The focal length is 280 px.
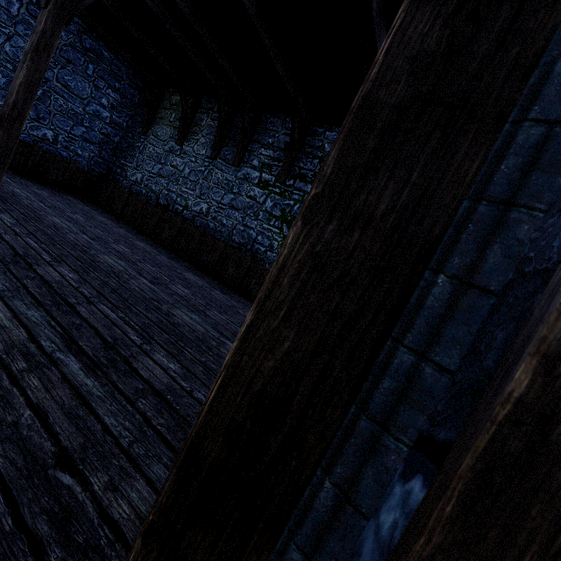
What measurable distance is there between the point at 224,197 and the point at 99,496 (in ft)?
26.6

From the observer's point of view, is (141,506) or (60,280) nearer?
(141,506)

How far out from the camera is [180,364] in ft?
9.01

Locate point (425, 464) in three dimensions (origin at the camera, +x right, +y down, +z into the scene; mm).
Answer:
(312, 394, 603)

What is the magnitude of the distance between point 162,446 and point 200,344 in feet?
5.56

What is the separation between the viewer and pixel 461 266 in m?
0.57

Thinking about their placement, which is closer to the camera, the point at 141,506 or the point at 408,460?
the point at 408,460

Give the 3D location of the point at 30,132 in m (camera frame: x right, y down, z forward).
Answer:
(-7.75, -4.57, 8.69)

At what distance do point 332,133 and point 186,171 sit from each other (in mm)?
4954

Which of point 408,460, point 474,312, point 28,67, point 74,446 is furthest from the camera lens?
point 28,67

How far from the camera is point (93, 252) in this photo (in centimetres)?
481

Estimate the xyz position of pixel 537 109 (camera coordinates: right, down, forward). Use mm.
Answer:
(506, -337, 552)

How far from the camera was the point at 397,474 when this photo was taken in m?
0.62

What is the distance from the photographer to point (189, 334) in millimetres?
3516

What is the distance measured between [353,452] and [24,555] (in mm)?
1316

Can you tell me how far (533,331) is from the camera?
48 cm

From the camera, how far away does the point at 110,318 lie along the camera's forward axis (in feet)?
9.71

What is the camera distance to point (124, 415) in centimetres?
183

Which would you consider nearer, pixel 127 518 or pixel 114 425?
pixel 127 518

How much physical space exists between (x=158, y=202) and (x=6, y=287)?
7873mm

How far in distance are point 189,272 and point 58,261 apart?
3.43 metres

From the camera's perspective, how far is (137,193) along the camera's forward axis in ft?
33.7

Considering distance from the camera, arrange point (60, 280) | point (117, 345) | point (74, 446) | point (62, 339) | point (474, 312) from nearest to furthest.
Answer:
point (474, 312)
point (74, 446)
point (62, 339)
point (117, 345)
point (60, 280)
